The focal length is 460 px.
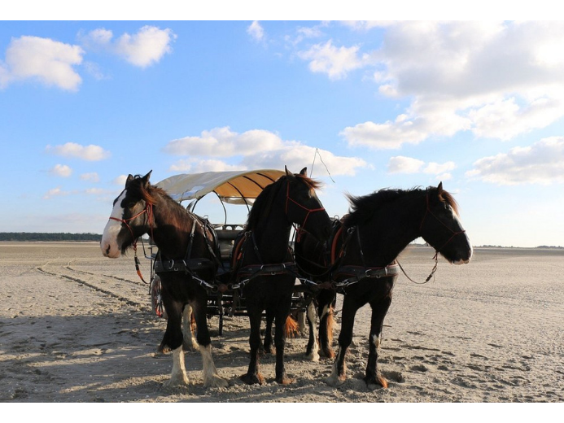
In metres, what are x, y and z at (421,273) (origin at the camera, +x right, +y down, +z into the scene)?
(7.02, 3.12, 23.32)

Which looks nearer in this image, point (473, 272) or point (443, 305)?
point (443, 305)

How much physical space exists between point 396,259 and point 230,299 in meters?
2.78

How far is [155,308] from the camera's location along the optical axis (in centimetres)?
872

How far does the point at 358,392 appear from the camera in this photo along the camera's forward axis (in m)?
5.45

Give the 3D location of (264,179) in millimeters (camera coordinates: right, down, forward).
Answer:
(-347, -621, 8958)

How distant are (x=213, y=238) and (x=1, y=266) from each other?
24.0m

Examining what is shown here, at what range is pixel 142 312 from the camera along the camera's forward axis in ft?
36.7

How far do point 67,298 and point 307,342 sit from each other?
8182 mm

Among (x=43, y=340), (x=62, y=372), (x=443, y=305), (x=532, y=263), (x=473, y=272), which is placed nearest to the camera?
(x=62, y=372)

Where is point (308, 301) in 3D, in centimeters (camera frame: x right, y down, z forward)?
(40, 135, 698)

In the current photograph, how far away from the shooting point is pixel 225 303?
293 inches

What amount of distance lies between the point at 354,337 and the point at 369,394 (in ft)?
11.8

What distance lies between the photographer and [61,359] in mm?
6866

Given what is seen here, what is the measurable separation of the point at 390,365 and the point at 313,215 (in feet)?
9.60

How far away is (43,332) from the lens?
8761mm

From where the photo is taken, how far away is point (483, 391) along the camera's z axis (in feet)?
18.2

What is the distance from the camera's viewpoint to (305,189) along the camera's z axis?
211 inches

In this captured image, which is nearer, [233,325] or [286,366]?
[286,366]

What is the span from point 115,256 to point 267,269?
1698mm

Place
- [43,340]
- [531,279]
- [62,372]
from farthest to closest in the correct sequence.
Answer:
[531,279], [43,340], [62,372]

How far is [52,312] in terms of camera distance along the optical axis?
10939mm

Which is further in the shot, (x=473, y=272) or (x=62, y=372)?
(x=473, y=272)
